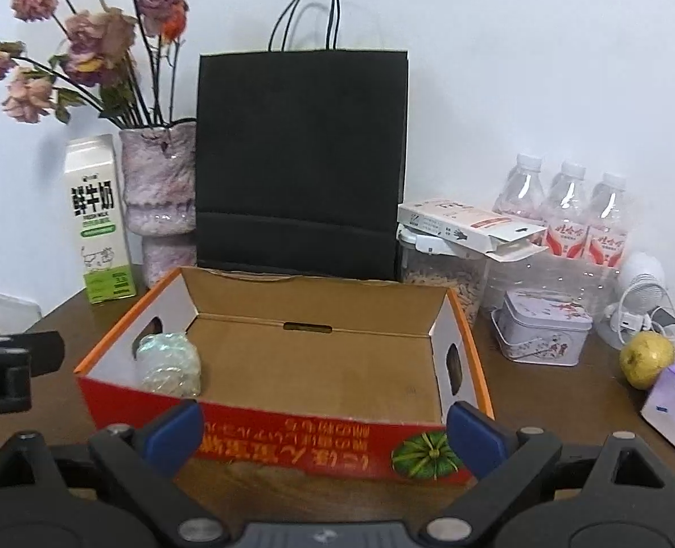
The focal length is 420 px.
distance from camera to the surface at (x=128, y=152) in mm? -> 487 mm
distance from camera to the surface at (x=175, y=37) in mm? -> 329 mm
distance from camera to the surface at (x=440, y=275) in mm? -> 484 mm
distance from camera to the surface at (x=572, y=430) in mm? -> 351 mm
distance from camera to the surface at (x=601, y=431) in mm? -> 346 mm
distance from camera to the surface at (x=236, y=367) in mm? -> 431 mm
